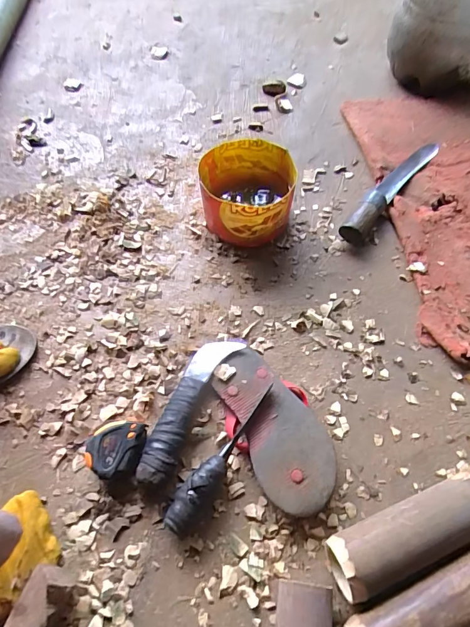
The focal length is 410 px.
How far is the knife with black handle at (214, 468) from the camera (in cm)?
49.5
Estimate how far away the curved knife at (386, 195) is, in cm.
71.0
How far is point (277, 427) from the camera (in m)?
0.497
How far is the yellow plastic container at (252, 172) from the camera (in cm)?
68.5
